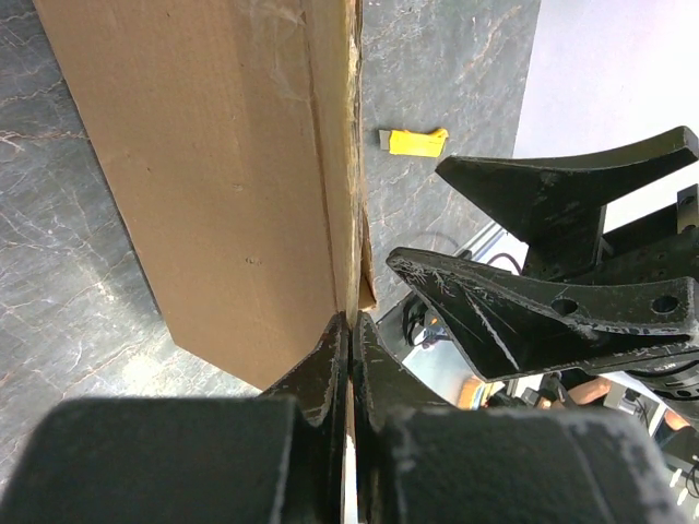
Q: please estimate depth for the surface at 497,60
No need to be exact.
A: approx. 57 centimetres
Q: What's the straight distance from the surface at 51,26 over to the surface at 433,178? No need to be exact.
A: approx. 42 centimetres
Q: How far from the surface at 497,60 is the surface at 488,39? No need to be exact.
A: approx. 5 centimetres
